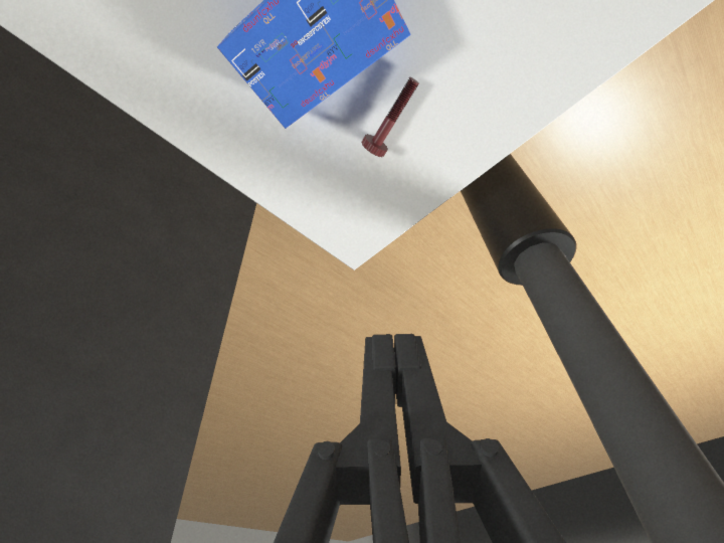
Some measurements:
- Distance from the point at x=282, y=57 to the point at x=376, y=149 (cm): 10.6
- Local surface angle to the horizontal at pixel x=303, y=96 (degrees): 0
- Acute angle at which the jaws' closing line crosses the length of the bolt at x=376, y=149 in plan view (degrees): 59
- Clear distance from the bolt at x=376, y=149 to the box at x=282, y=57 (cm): 3.4
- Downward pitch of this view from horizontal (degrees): 46
